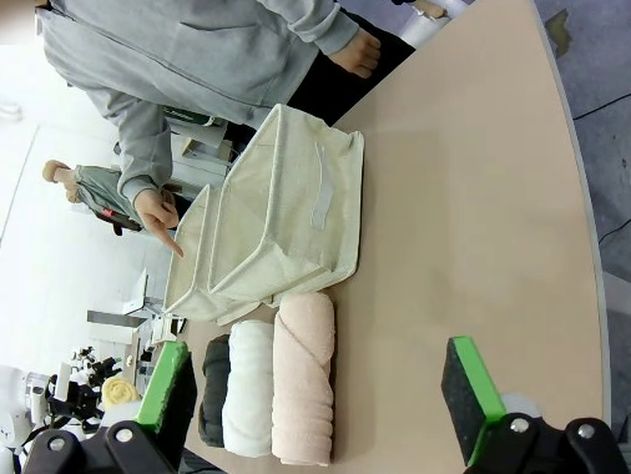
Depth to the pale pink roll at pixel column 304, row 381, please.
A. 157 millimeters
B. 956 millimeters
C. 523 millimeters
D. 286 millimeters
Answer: C.
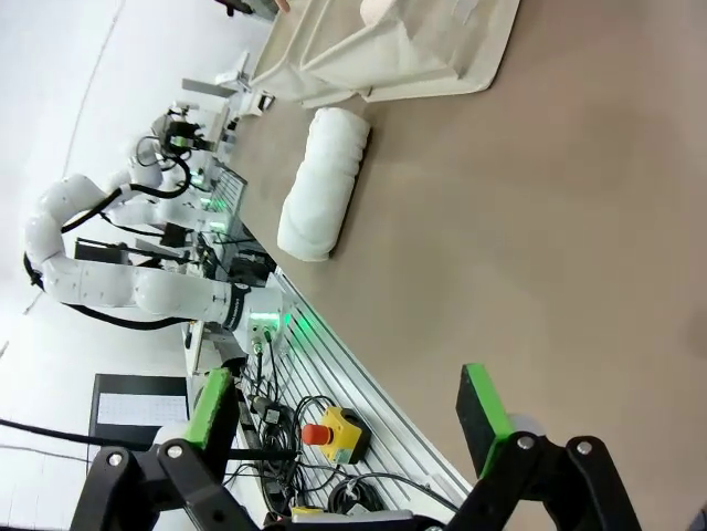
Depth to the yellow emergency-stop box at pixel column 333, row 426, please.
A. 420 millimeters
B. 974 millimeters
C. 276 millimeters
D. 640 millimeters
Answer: D.
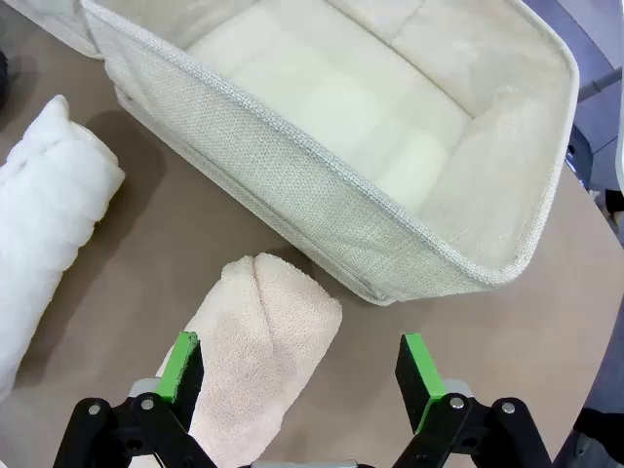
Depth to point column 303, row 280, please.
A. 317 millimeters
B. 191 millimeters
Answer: B.
